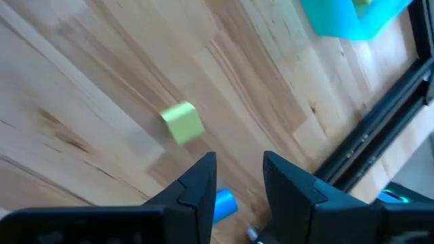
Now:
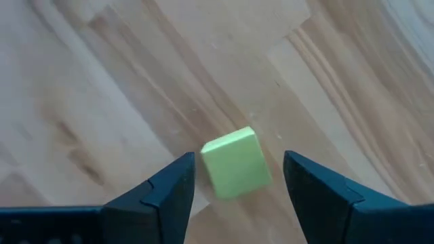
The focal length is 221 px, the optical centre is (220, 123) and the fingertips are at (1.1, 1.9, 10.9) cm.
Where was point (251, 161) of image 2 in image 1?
[193, 122]
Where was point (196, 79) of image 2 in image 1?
[147, 70]
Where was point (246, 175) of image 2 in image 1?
[192, 130]
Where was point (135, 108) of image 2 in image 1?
[105, 93]
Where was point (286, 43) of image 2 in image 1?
[206, 50]
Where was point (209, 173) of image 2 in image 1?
[171, 132]
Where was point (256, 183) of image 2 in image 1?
[197, 133]
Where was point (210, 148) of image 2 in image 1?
[170, 118]
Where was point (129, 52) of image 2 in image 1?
[96, 53]
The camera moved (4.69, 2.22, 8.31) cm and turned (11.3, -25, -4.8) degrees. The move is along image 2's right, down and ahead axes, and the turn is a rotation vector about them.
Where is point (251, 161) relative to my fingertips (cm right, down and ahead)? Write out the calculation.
Match in image 1: (193, 122)
Lens distortion: small
With the camera's turn undone = (193, 122) rotated by (-11.3, 25, 4.8) degrees = (291, 170)
Shift in x = 291 − 251 = 40 px
Pixels from centre = 291 − 220 = 71 px
Depth = (focal length × move right − pixels from centre × move ahead) / shift = (221 × 4.69 − 71 × 8.31) / 40 = (1036.49 − 590.01) / 40 = 446.48 / 40 = 11.2 cm
Right of the camera = (x − centre x) × depth / focal length = (251 − 220) × 11.2 / 221 = 1.6 cm
Down from the camera = (y − centre y) × depth / focal length = (161 − 123) × 11.2 / 221 = 1.9 cm
From the fingertips = (right, down, depth) − fingertips = (1.6, 1.9, 11.2) − (1.1, 1.9, 10.9) = (0.5, 0.0, 0.3) cm
Between the fingers? yes
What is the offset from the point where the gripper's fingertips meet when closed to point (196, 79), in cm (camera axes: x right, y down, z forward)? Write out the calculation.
Match in image 1: (147, 70)
Lens distortion: small
With the camera's turn undone = (147, 70) rotated by (-11.3, 25, 4.8) degrees = (249, 115)
Shift in x = 249 − 196 = 53 px
Pixels from centre = 249 − 220 = 29 px
Depth = (focal length × move right − pixels from centre × move ahead) / shift = (221 × 4.69 − 29 × 8.31) / 53 = (1036.49 − 240.99) / 53 = 795.5 / 53 = 15.0 cm
Right of the camera = (x − centre x) × depth / focal length = (196 − 220) × 15.0 / 221 = -1.6 cm
Down from the camera = (y − centre y) × depth / focal length = (79 − 123) × 15.0 / 221 = -3.0 cm
From the fingertips = (right, down, depth) − fingertips = (-1.6, -3.0, 15.0) − (1.1, 1.9, 10.9) = (-2.7, -4.9, 4.1) cm
Between the fingers? no
